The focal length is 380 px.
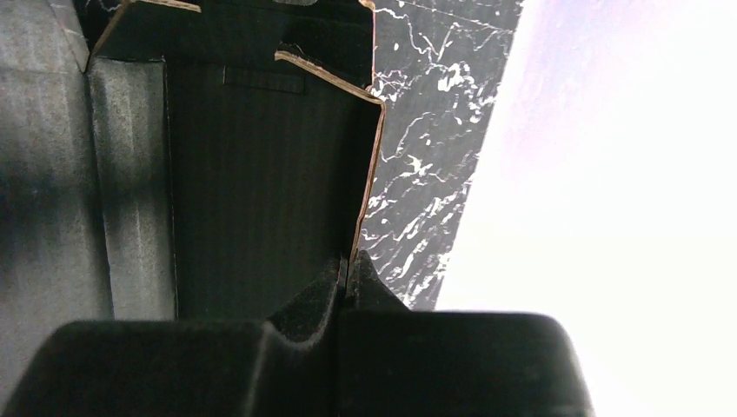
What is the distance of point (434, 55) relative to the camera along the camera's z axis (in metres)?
0.31

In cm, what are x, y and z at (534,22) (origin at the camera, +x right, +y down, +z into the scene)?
(21.0, -24.2, 47.6)

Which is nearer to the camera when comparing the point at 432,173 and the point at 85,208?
the point at 85,208

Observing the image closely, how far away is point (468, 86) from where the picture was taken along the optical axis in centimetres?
40.6

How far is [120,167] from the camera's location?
0.445 feet

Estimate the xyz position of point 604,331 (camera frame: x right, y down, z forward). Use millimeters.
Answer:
(345, 175, 548)

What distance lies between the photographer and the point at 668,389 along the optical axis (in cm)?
52.3

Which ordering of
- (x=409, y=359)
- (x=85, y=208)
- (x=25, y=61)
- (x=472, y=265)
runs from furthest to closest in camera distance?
(x=472, y=265), (x=85, y=208), (x=25, y=61), (x=409, y=359)

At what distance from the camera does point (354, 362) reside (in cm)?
3.4

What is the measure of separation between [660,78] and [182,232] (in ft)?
1.70

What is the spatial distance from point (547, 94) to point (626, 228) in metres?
0.20

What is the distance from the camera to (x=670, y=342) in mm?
504

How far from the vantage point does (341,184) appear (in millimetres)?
141

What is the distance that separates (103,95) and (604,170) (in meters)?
0.54

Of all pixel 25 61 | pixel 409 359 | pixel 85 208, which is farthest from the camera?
pixel 85 208

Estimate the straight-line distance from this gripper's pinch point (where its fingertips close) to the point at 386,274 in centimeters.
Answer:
26.9

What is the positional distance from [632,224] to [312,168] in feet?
1.65

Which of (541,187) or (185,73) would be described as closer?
(185,73)

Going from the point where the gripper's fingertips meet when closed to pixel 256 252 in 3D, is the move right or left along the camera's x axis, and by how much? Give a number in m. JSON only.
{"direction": "left", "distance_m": 0.040}

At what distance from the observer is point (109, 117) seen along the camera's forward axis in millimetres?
128

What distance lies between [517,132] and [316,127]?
459 millimetres

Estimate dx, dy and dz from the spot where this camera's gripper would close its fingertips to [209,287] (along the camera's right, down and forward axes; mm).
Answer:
(-64, 16, 19)

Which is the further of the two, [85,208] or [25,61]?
[85,208]

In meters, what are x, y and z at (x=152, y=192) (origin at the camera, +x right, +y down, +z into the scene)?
(-0.086, -0.008, 0.149)

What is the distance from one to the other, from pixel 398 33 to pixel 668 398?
61.9 centimetres

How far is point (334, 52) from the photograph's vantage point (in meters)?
0.12

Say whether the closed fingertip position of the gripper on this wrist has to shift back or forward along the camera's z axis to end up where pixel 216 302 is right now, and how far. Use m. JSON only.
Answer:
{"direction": "forward", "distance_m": 0.021}
